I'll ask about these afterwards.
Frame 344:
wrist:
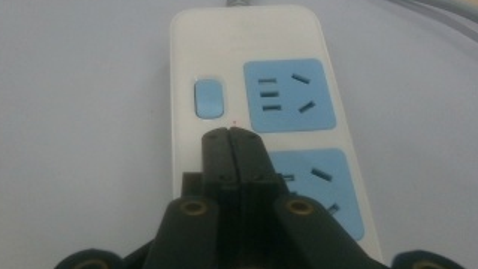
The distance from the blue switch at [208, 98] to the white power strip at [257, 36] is 3.9 cm.
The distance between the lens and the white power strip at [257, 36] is 14.8 cm.
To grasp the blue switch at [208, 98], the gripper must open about 1.2 cm.
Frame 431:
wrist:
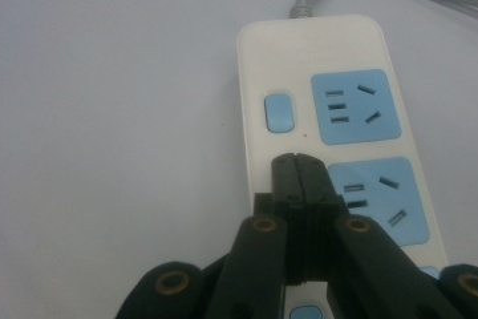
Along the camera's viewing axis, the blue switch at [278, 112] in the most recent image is 12.4 cm out.
